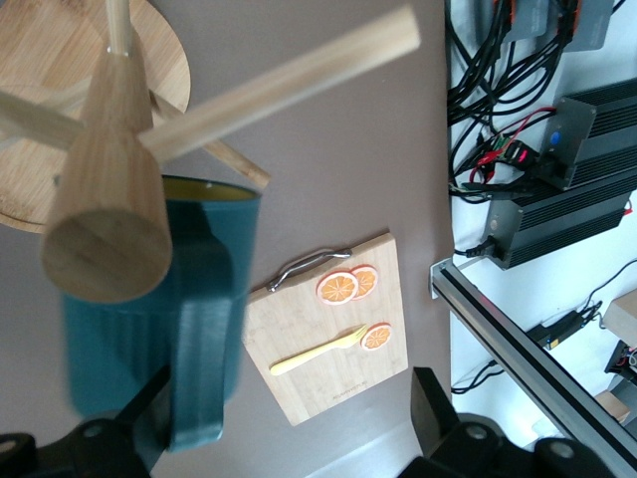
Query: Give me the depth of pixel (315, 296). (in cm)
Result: 51.4 cm
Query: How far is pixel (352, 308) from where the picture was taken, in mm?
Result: 560 mm
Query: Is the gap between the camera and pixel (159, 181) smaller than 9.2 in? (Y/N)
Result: Y
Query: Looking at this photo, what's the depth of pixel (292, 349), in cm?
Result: 55.9 cm
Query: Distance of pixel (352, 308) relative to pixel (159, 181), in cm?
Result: 48.6 cm
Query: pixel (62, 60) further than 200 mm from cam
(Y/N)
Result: Y
